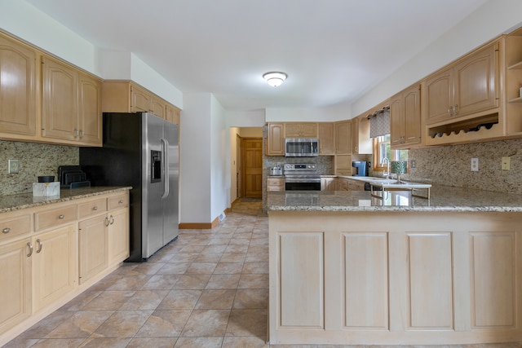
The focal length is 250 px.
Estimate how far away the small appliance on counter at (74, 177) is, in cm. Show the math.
Opposite edges: (57, 177), (88, 177)
Actual size ≈ 32.6 cm
Apparent size = 88 - 57 = 31 px
Depth = focal length * actual size / apparent size = 250 * 32.6 / 31 = 262.9 cm
